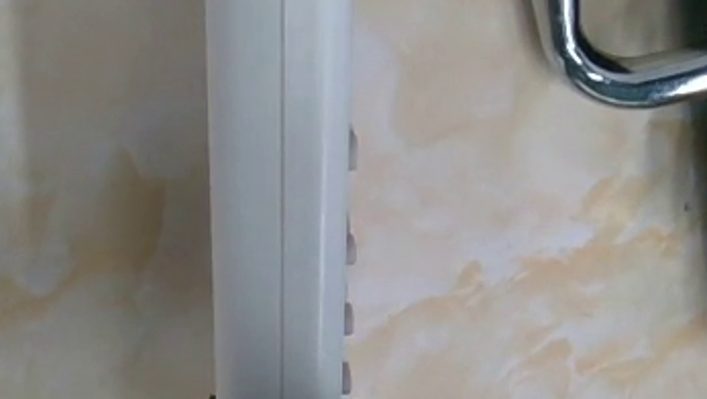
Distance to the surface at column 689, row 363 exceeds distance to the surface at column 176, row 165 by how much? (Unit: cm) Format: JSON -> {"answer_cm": 9.2}
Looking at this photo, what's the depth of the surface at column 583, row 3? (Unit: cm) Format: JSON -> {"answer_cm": 18.6}
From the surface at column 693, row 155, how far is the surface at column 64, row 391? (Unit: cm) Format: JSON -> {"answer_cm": 15.7}
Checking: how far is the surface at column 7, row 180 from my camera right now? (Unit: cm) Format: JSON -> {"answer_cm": 13.5}
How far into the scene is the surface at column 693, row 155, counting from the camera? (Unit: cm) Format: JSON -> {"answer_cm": 22.0}
